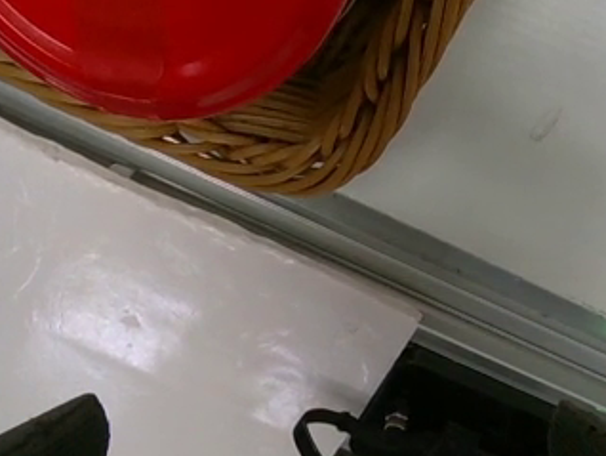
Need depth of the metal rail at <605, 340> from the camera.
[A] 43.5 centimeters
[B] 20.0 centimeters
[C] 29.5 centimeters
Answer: C
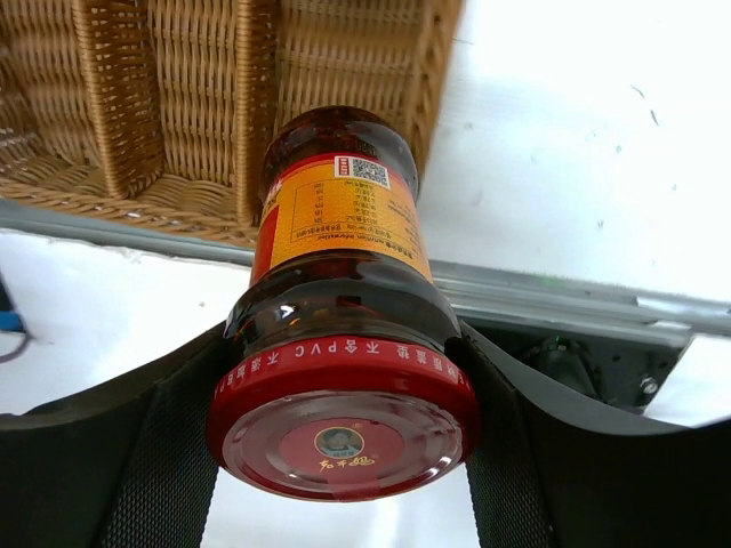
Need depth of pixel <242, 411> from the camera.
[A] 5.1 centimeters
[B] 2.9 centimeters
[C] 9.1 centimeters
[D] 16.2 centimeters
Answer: C
